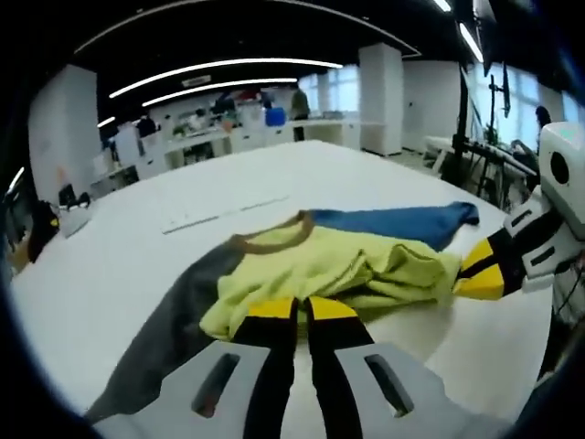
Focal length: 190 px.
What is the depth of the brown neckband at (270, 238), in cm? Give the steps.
True span ≈ 12.1 cm
Endpoints: (241, 249), (312, 223)
Span in the image = √((312 - 241)² + (249 - 223)²) = 76 px
Depth = focal length × true span / span in the image = 190 × 12.1 / 76 = 30.2 cm
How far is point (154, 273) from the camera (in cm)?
22.8
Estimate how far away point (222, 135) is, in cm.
219.0
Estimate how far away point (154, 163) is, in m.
1.718
